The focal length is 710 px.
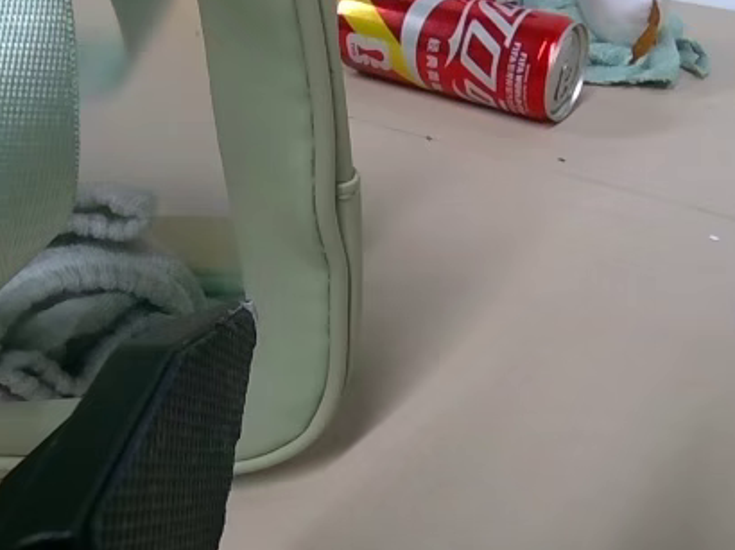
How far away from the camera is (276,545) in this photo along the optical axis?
178 mm

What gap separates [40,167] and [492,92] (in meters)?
0.28

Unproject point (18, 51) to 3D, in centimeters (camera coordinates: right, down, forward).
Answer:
(-6.0, -3.9, 12.6)

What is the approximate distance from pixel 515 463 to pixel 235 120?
0.12 metres

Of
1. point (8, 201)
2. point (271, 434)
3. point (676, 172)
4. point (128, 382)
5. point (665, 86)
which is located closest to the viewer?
point (128, 382)

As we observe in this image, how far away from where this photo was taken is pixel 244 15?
13.2cm

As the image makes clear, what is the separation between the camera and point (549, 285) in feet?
0.85

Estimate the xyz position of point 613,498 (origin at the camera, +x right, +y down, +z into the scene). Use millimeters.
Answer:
(64, 58, 181)

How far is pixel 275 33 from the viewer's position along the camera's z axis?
0.13 metres

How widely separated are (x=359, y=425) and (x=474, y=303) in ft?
0.22

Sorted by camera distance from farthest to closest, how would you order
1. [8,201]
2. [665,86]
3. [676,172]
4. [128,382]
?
[665,86] → [676,172] → [8,201] → [128,382]

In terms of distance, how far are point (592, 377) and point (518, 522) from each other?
0.06m

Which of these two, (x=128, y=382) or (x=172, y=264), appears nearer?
(x=128, y=382)

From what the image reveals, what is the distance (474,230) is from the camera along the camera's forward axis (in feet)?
0.95

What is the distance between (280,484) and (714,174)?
0.842 feet

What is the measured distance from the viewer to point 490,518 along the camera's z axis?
0.594 feet

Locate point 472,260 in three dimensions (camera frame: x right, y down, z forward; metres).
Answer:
(0.041, -0.006, 0.272)

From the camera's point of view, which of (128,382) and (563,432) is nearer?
(128,382)

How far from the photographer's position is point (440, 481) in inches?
7.53

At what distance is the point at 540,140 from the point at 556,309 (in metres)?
0.14

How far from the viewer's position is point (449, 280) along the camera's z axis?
0.861 feet

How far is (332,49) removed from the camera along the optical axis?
13.7cm

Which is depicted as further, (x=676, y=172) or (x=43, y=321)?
(x=676, y=172)
